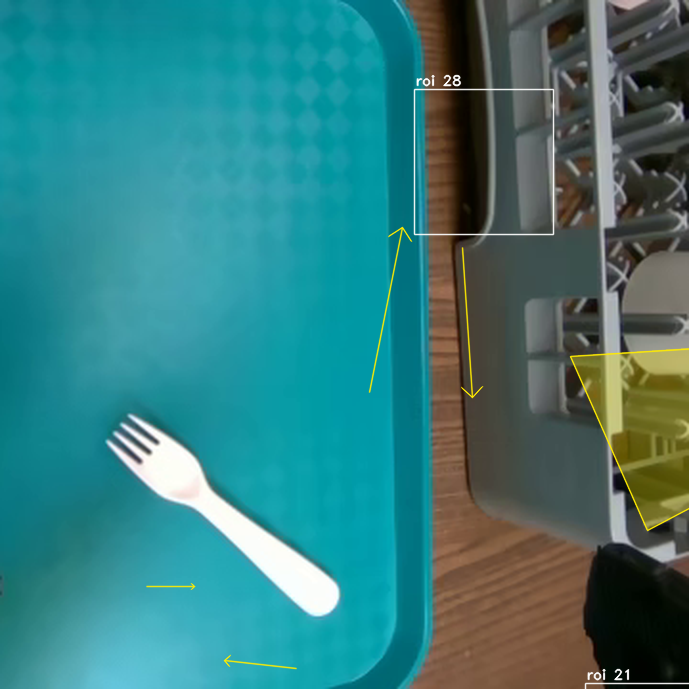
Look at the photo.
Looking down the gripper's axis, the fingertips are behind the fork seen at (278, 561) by 17.9 cm.
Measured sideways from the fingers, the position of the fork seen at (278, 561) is 0.8 cm left.
